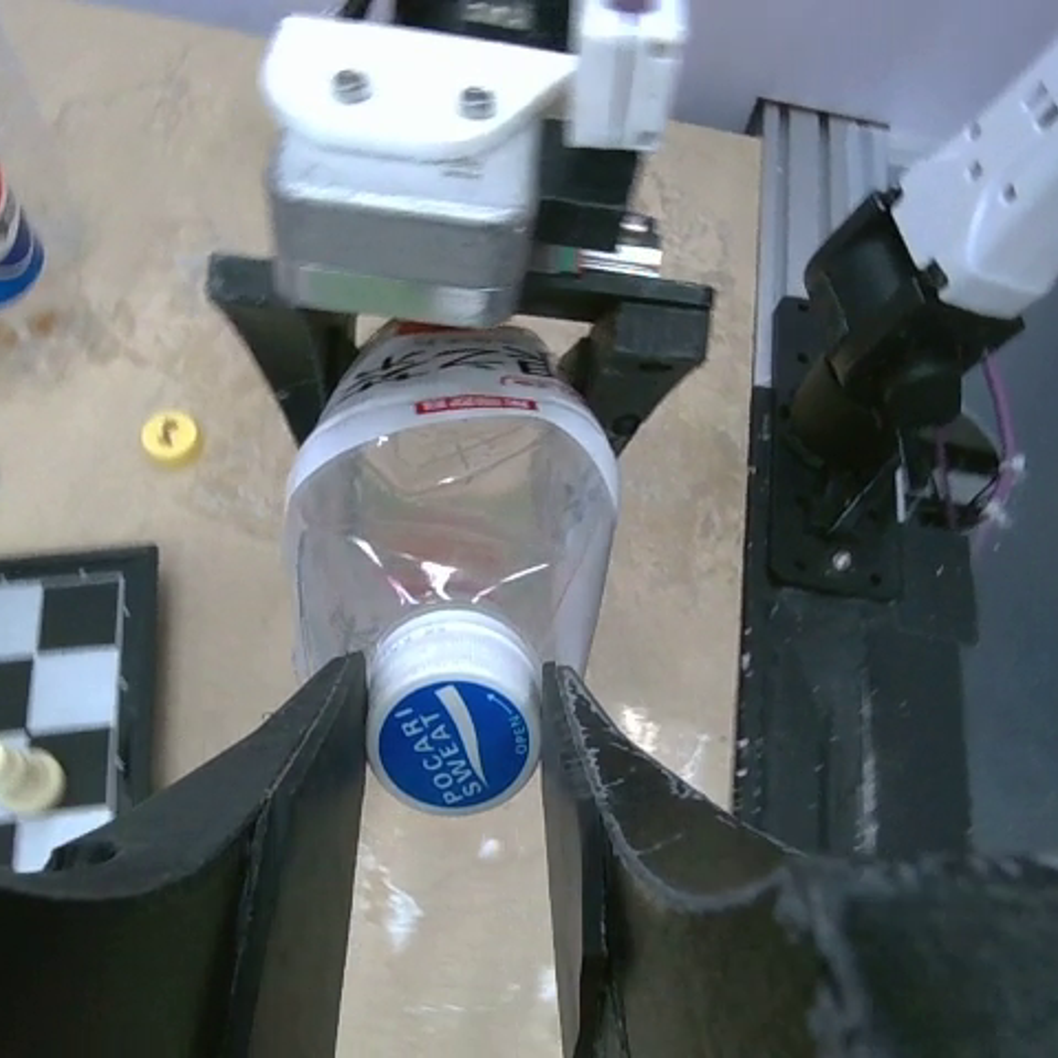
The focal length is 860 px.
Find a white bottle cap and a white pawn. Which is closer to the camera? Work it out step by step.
White bottle cap: pixel (452, 673), depth ≈ 13.7 cm
White pawn: pixel (23, 776), depth ≈ 33.6 cm
Comparison: 13.7 < 33.6
Closer to the camera: white bottle cap
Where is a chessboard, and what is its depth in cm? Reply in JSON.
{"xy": [27, 651], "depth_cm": 38.1}
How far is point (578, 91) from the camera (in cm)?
12.4
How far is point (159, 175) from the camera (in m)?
0.55
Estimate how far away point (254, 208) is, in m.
0.54
